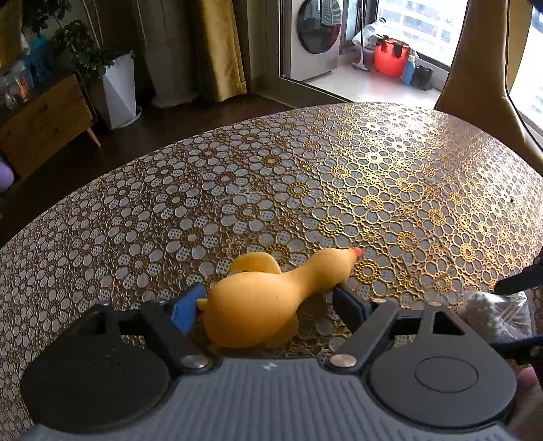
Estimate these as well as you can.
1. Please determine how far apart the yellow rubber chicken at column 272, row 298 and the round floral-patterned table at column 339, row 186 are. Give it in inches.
Roughly 5.0 inches.
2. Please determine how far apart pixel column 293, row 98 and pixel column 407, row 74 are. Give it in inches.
Roughly 50.5 inches.
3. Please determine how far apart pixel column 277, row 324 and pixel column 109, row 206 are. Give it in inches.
Roughly 7.4 inches.
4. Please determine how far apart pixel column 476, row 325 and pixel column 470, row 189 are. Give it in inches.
Roughly 6.3 inches.
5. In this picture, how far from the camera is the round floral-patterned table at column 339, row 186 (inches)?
Roughly 8.3 inches.
